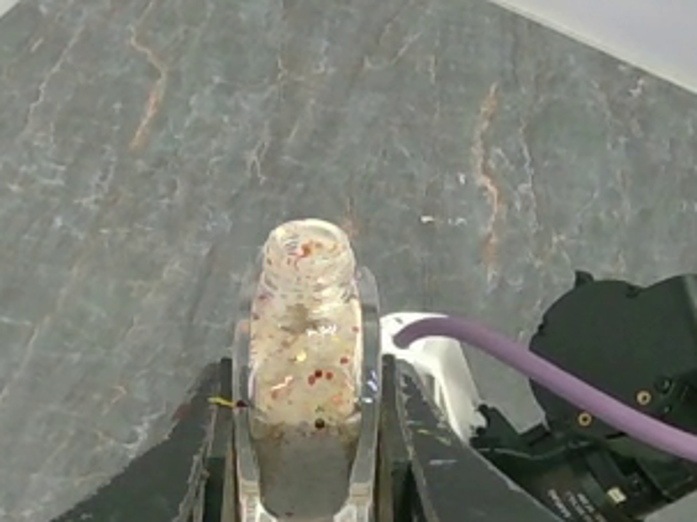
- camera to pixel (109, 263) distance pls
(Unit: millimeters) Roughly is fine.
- 609 millimetres
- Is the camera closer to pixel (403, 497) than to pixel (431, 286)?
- yes
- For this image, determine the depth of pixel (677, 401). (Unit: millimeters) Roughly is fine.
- 303 millimetres
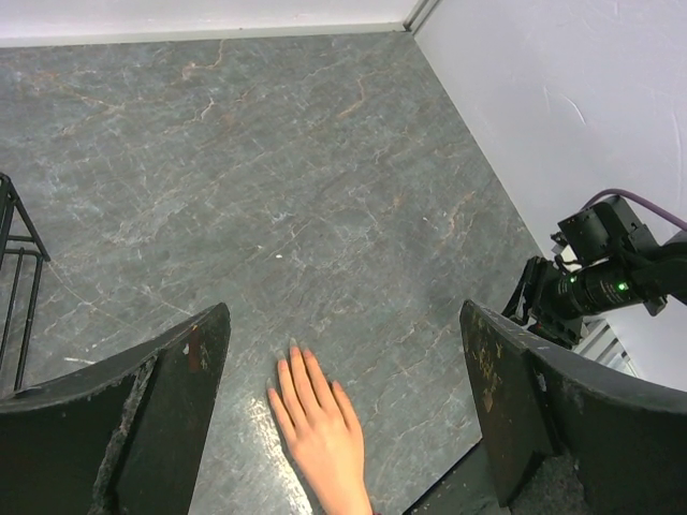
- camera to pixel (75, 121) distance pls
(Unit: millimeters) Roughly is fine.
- 494 millimetres
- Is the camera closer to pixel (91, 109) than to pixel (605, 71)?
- yes
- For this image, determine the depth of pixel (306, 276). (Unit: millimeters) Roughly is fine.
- 561 millimetres
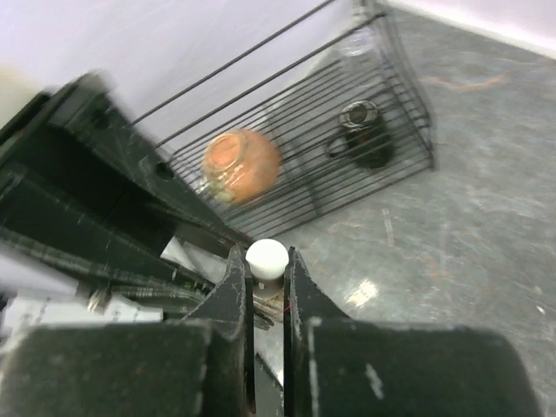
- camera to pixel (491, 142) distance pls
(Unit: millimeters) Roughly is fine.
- 553 millimetres
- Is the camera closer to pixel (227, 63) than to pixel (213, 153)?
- no
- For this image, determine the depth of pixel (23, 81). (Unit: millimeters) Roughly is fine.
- 516 millimetres
